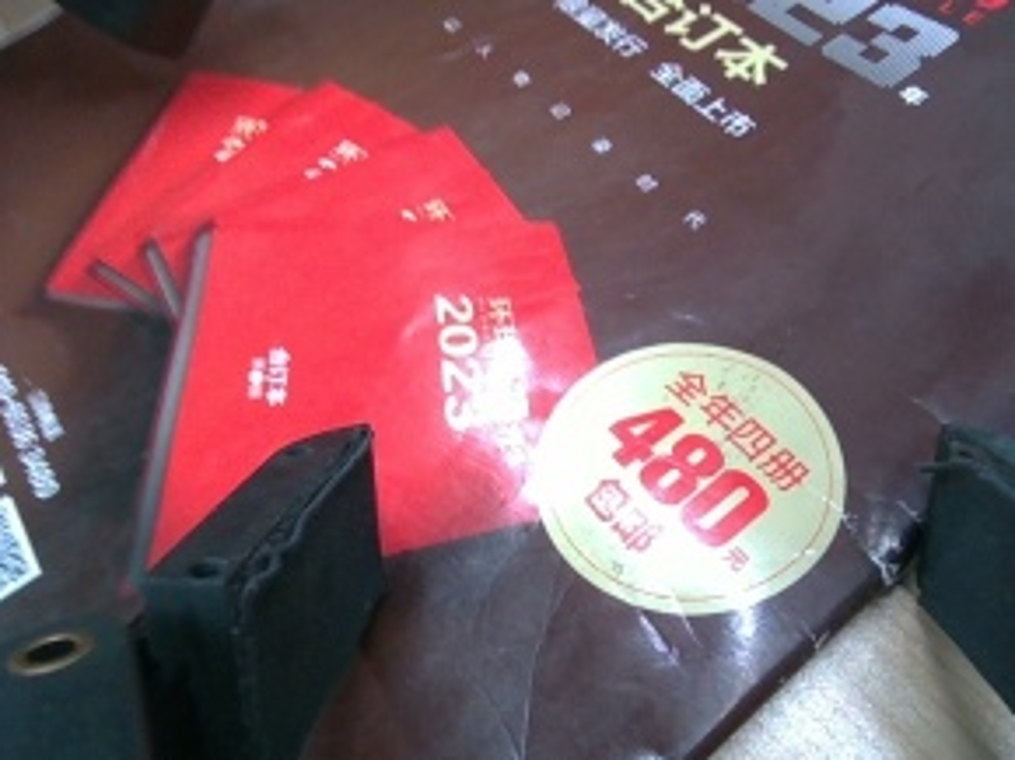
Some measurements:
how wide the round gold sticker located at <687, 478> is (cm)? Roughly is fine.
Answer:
roughly 4 cm
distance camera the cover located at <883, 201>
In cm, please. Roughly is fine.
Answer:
13 cm from the camera.
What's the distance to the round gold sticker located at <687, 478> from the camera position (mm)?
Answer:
Maybe 107 mm.
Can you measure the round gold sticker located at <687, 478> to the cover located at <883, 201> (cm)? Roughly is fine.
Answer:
They're about 6 cm apart.
